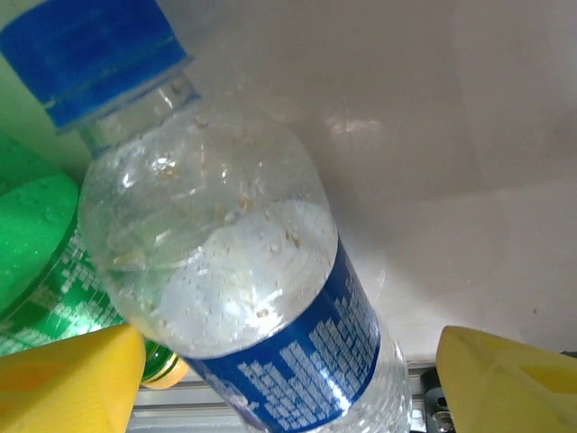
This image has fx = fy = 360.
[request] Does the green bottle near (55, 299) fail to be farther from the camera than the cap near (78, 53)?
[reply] no
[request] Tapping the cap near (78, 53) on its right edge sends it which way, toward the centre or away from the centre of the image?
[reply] away from the centre
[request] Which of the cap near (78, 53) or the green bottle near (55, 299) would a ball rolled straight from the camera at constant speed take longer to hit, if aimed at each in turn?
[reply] the green bottle
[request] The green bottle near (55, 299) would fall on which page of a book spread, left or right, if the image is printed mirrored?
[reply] right
